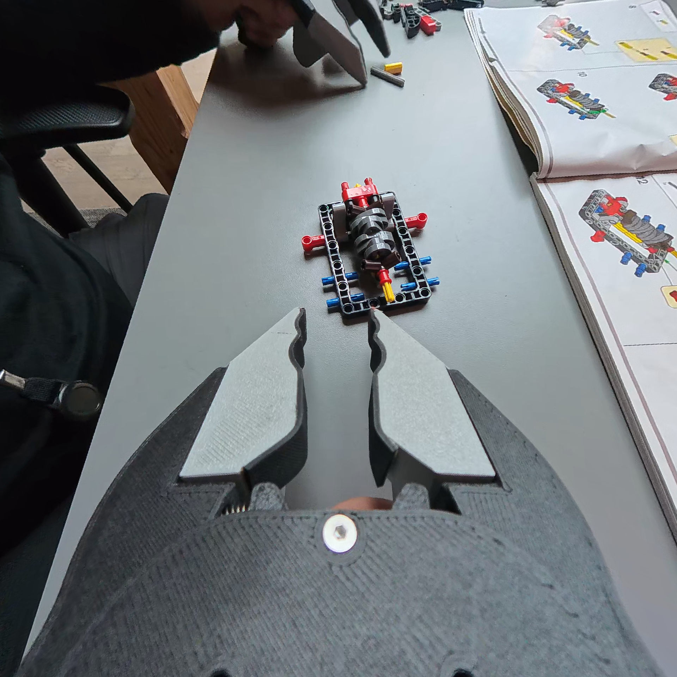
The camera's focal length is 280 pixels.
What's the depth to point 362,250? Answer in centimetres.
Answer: roughly 16.8 cm
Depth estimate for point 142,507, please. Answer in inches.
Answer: roughly 2.2 in
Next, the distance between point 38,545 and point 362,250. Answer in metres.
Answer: roughly 0.338 m
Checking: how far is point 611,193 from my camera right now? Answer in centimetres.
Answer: roughly 19.8 cm
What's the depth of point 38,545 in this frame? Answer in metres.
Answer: roughly 0.226 m
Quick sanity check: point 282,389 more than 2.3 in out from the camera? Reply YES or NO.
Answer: YES
